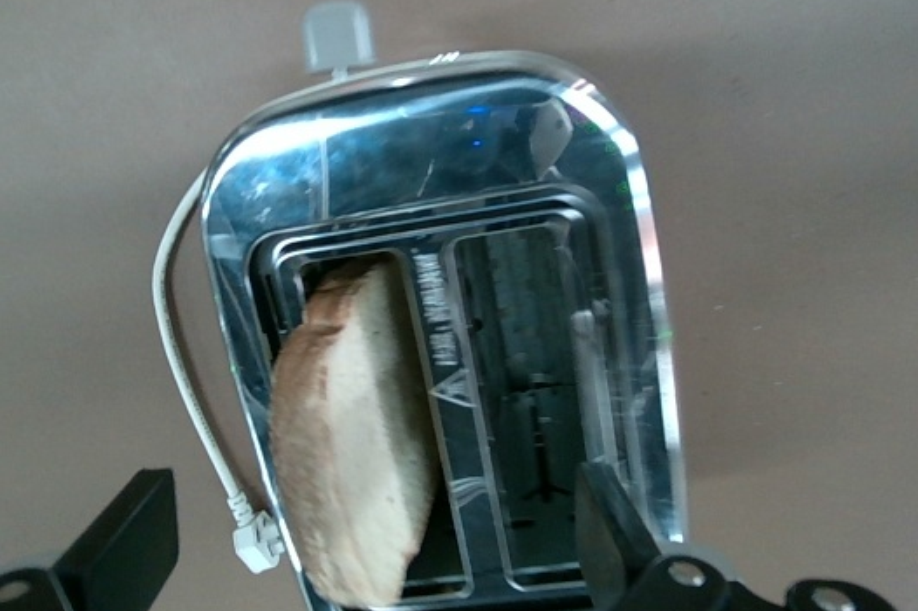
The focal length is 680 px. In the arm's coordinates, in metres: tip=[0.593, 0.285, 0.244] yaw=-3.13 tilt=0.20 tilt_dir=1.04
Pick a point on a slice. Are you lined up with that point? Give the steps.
Slice: pixel (353, 444)
Going straight down, the gripper lands at: (415, 345)
Error right in the picture ≈ -0.015 m
Error up in the picture ≈ -0.018 m
Picture right, in the arm's axes = (cos(yaw), sin(yaw)) = (cos(-3.13), sin(-3.13)) = (-1.000, -0.012)
Picture up, in the arm's axes = (-sin(yaw), cos(yaw)) = (0.012, -1.000)
Move = error right × picture right + error up × picture up = -0.015 × (-1.000, -0.012) + (-0.018) × (0.012, -1.000) = (0.015, 0.018) m
New position = tip + move = (0.593, 0.285) + (0.015, 0.018) = (0.608, 0.303) m
Distance to move = √(0.015² + 0.018²) = 0.023 m
Lined up (within 0.02 m)? 0.023 ≥ 0.02, so no
